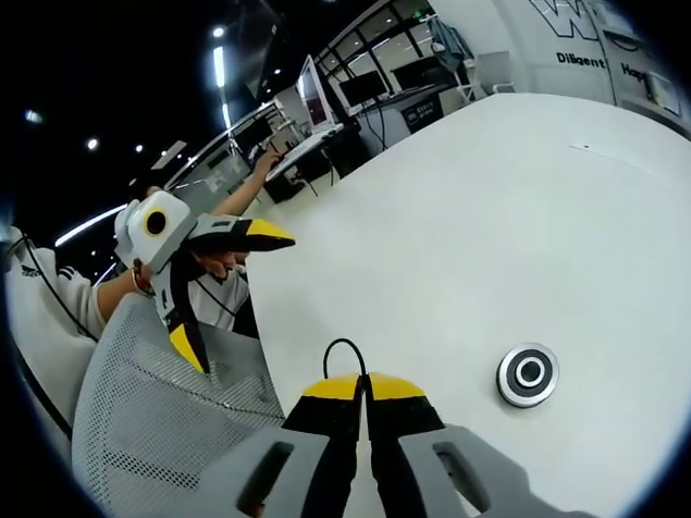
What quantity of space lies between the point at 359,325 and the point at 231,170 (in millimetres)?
5416

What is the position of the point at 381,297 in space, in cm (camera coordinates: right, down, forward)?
(3.6, 3.8, 22.4)

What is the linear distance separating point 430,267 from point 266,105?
18.449 ft

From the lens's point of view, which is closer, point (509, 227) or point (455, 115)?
point (509, 227)

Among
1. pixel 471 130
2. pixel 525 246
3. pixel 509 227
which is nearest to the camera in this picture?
pixel 525 246

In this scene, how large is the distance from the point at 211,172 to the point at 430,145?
533.8 cm

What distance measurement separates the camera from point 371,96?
2.094 metres

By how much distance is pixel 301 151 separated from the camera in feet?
1.939

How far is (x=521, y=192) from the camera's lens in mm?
218

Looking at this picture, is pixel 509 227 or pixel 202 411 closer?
pixel 202 411

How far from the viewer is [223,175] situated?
446.2 centimetres

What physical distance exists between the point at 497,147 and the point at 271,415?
1.718ft

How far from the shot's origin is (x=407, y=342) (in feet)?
0.572

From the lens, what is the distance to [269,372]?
22.5 centimetres

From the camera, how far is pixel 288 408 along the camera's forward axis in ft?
0.586

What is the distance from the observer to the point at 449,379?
13.4 centimetres

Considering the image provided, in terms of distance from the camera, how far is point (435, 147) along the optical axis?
1.437 feet

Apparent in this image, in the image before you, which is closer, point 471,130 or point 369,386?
point 369,386

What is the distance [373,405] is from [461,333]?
4.43 inches

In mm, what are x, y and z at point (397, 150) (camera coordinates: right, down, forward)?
(131, -279, 535)

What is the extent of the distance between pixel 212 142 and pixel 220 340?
551.1 cm

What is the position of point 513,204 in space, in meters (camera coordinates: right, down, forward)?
(0.196, -0.067, 0.213)

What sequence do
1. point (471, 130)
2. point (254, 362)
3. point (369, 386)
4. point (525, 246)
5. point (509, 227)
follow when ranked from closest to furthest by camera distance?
point (369, 386)
point (525, 246)
point (509, 227)
point (254, 362)
point (471, 130)
